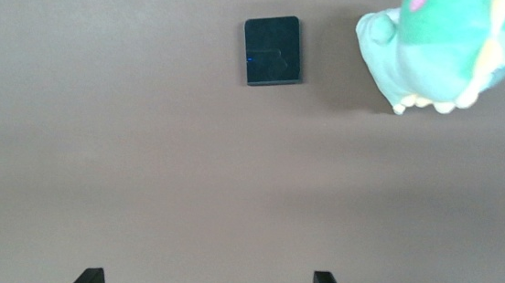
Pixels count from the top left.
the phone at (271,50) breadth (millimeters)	73
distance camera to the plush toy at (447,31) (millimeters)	297
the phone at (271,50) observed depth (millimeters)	464
